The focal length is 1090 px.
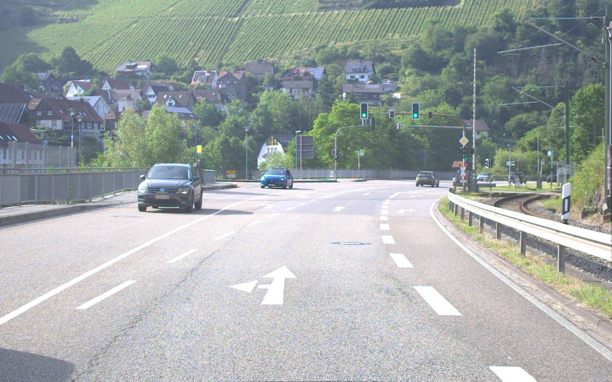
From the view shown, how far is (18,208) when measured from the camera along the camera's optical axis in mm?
33107

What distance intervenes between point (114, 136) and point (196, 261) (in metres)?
49.3

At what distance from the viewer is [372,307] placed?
12551 millimetres

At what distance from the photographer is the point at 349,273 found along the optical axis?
16617 mm

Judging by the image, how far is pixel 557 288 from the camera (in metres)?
14.2

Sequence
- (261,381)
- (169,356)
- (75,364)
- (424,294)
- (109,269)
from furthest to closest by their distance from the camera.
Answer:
(109,269) > (424,294) > (169,356) > (75,364) > (261,381)

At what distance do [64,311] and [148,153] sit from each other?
52699mm

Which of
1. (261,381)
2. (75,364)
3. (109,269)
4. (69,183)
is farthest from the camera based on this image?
(69,183)

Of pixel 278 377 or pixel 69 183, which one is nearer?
pixel 278 377

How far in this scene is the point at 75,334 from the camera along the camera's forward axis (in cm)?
1014

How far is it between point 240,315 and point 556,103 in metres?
60.9

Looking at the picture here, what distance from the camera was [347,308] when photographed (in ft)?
40.2

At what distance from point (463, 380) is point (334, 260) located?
1085cm

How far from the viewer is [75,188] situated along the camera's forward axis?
40.5 m

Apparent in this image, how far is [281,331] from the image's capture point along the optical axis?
10526 mm

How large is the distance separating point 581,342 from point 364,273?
662cm

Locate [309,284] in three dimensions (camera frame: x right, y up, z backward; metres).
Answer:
(0.08, -1.32, -14.85)

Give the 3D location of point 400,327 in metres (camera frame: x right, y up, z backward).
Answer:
(0.97, -1.40, -10.97)

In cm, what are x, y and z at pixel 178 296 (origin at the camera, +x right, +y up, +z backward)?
(-153, -132, -1324)

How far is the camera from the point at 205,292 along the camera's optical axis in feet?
44.8

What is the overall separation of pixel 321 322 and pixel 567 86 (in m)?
61.2

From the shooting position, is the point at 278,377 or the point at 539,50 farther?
the point at 539,50

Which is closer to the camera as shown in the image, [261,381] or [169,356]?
[261,381]
